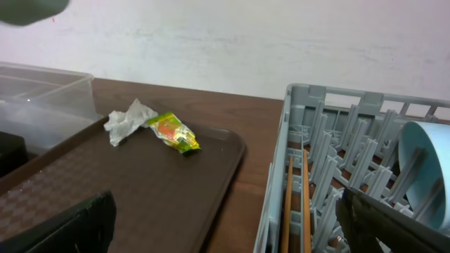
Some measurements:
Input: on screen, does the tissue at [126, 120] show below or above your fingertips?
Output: above
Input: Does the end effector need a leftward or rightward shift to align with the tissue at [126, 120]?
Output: left
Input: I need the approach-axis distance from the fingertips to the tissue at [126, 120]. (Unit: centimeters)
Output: 32.7
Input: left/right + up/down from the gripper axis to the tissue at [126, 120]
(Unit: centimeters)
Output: left: 18.6, down: 10.1
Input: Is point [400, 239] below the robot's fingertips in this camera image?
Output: yes
